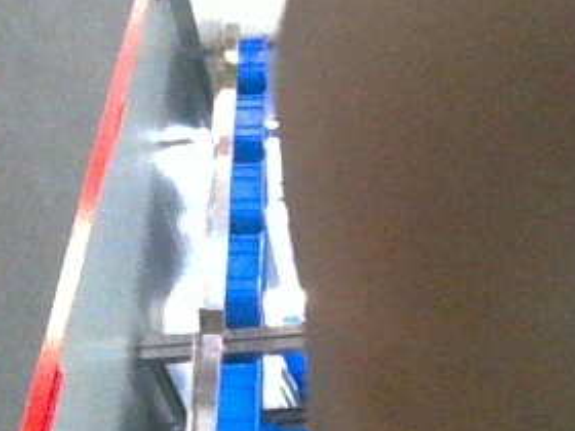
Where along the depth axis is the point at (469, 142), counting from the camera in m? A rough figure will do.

0.05 meters

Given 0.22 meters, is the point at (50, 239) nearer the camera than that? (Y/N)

N

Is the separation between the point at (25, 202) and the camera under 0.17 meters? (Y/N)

N

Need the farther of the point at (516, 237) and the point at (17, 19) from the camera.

the point at (17, 19)

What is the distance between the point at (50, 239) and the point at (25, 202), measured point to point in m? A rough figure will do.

0.03 meters

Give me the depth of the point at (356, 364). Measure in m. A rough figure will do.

0.05 meters

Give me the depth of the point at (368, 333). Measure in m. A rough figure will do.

0.05 meters

